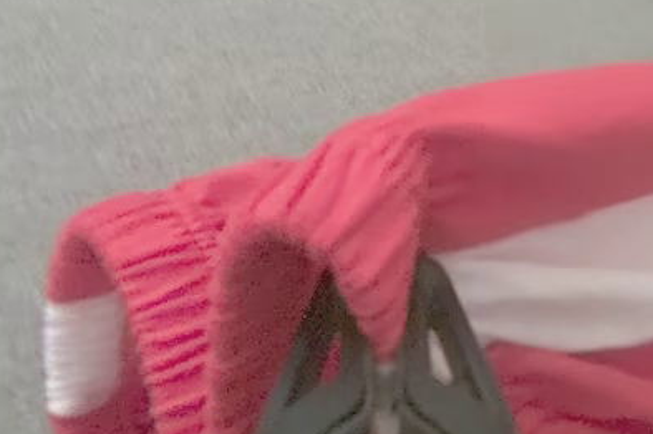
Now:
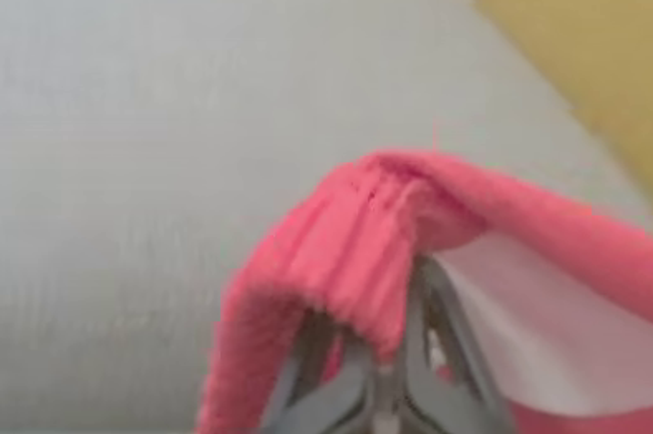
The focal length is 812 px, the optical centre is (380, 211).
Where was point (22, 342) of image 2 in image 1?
out of view
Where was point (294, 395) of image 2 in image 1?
on the gripper
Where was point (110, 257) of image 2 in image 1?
out of view
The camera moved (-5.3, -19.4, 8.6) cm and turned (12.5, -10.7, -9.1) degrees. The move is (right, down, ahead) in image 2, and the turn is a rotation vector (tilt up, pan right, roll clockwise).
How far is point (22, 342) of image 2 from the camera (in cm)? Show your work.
In image 1: out of view, so can't triangulate
Depth ≈ 39.3 cm
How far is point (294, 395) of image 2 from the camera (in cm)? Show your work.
In image 1: it moves with the camera, so can't triangulate
Depth ≈ 8.1 cm
